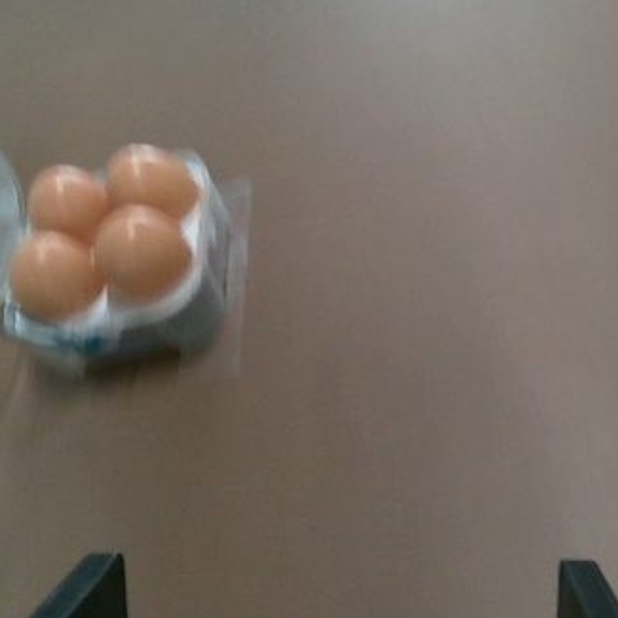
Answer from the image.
Question: How much does the wrist need to advance for the fingertips to be even with the orange-brown egg near (56, 278)?
Answer: 6.6in

Question: Left or right: where is the orange-brown egg near (56, 278) relative to the jaws?
Answer: left

Question: For the gripper to line up with the orange-brown egg near (56, 278), what vertical move in the end effector's frame is needed?
Answer: 2.1in up

